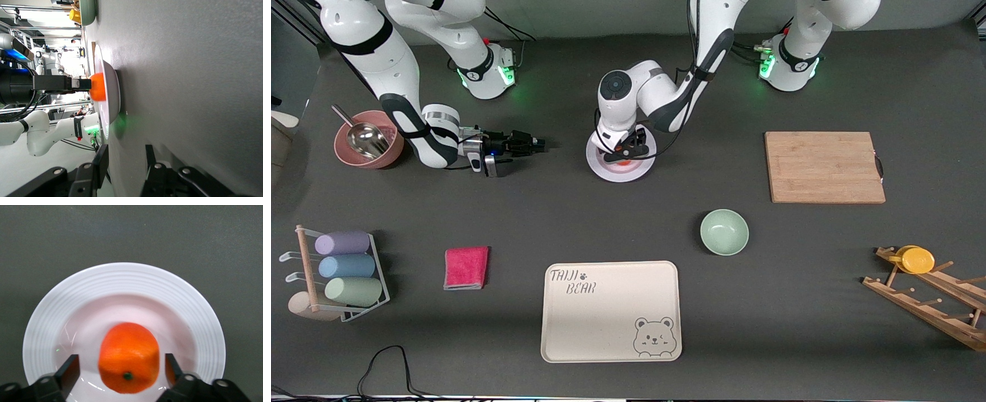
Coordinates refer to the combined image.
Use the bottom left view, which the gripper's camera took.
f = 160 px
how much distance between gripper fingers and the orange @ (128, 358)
4 cm.

